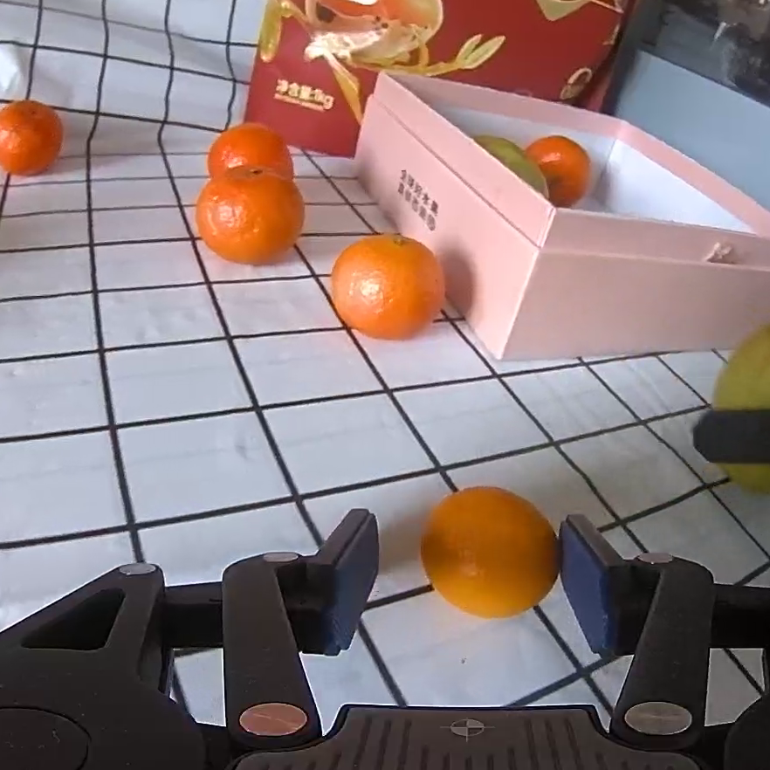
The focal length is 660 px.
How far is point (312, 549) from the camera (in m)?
0.167
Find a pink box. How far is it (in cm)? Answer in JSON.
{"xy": [647, 299], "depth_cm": 28.1}
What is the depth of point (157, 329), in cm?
22.1
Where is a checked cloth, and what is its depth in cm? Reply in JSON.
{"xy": [53, 425], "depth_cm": 17.0}
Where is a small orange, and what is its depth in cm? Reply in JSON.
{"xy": [490, 552], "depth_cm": 13.8}
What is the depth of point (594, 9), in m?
0.392
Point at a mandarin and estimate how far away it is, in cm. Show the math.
Position in the image: (387, 287)
Edges: (329, 287), (444, 287)
Span in the image = 444 - 329 = 115 px
True span ~ 4.4 cm
Distance = focal length * true span / span in the image = 660 * 4.4 / 115 = 25.3 cm
